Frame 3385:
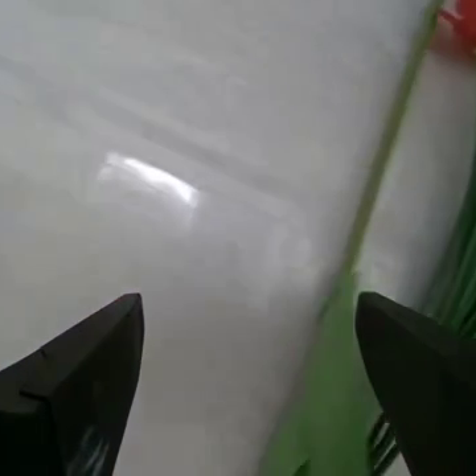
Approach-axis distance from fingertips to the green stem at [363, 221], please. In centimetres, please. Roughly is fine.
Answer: 4 centimeters
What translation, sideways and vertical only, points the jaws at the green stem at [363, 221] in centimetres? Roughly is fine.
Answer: right 4 centimeters, then up 1 centimeter
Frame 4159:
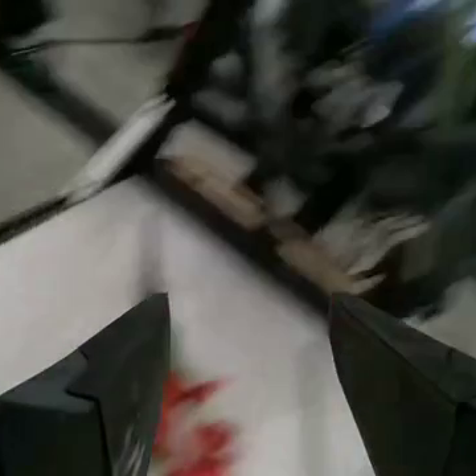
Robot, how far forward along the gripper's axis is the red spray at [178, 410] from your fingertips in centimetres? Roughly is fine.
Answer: 15 centimeters
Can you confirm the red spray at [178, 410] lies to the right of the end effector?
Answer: no
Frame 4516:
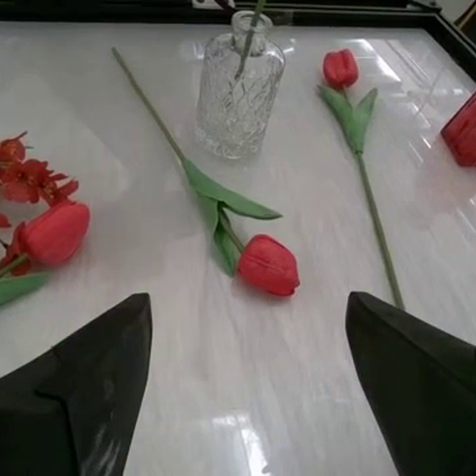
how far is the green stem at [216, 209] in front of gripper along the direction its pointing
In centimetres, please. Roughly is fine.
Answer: 21 centimeters
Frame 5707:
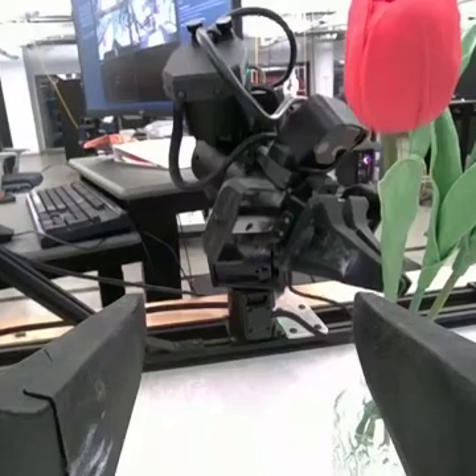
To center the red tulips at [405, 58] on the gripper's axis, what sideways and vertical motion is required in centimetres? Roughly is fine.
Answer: right 4 centimeters, then up 6 centimeters
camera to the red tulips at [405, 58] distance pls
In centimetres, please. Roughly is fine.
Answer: 12 centimeters
